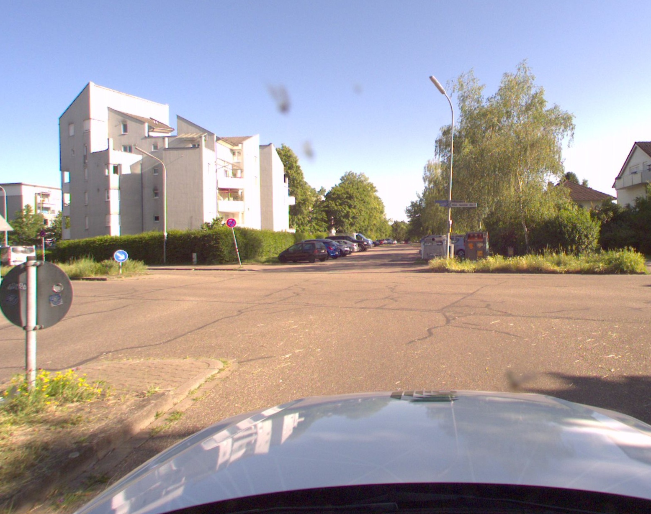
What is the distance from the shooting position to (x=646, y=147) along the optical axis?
33.5 metres

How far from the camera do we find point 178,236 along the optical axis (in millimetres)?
35493

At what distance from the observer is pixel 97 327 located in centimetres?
957

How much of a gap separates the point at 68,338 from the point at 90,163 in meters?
49.3

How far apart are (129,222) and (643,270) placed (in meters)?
50.6

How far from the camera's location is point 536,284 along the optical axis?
449 inches

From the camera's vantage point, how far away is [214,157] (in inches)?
1982

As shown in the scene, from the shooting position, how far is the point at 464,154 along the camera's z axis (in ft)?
82.5

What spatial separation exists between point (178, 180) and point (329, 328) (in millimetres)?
44792

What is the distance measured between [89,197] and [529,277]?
5066 centimetres

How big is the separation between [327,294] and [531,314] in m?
6.09

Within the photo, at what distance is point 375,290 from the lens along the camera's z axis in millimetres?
12457

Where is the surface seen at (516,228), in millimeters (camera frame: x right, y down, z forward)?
(11264, -1587, 22096)

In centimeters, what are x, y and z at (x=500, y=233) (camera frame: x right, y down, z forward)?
(1133, -146, 2457)

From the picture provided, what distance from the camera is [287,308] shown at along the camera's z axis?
32.3 ft

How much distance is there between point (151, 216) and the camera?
52233 mm

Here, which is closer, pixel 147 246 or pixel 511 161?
pixel 511 161

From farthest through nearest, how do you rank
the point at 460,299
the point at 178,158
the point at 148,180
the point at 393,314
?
the point at 148,180
the point at 178,158
the point at 460,299
the point at 393,314

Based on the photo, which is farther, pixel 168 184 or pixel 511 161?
pixel 168 184

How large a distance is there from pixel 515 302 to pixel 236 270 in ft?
69.3

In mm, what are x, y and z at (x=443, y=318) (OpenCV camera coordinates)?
(2251, 1166, 7448)

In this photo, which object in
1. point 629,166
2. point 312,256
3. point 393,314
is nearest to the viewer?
point 393,314

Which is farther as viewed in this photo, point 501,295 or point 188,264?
point 188,264
